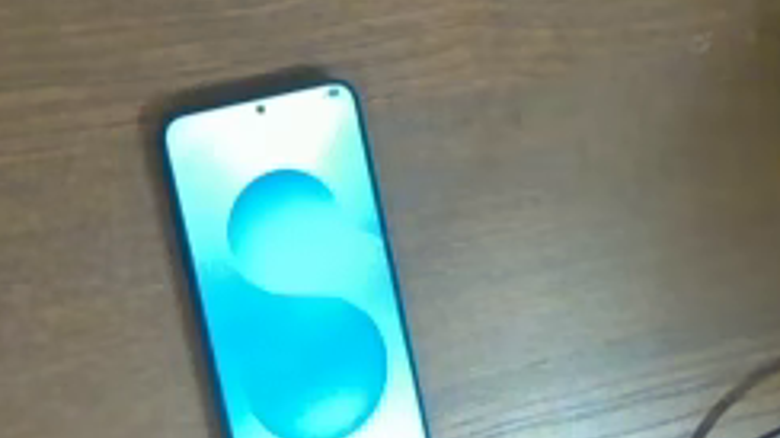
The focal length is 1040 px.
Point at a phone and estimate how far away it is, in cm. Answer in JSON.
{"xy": [273, 164], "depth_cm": 37.6}
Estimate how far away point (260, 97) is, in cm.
38.7
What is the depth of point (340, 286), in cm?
38.5
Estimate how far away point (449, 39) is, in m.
0.42
